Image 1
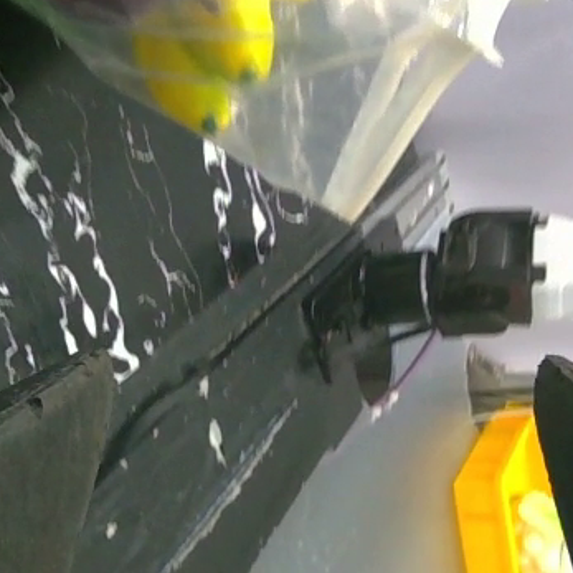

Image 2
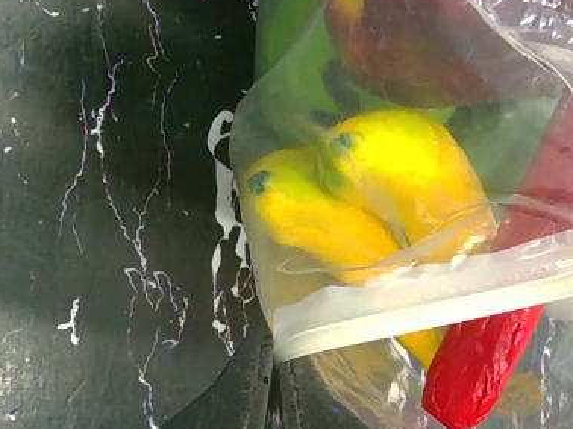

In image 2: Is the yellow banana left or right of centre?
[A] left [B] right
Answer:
[B]
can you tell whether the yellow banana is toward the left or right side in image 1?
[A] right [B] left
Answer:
[B]
